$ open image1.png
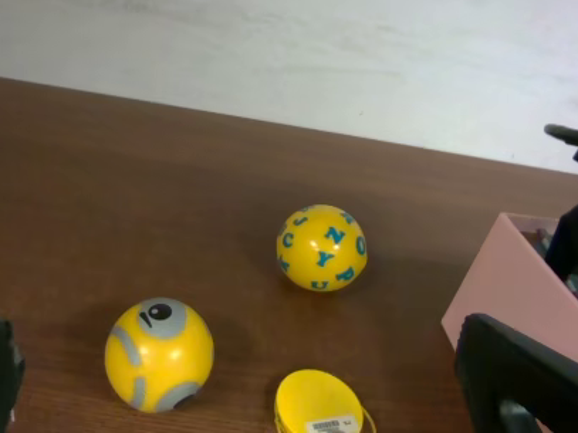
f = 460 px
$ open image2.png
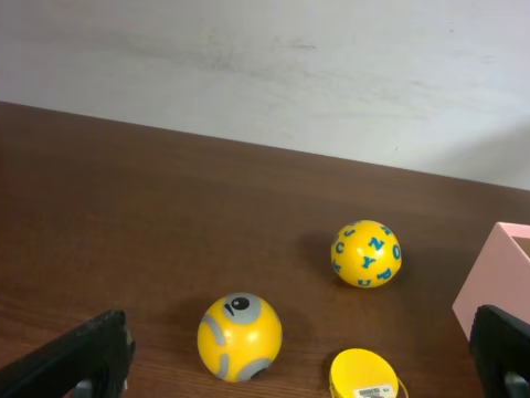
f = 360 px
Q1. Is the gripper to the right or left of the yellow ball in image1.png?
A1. right

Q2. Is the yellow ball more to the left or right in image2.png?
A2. right

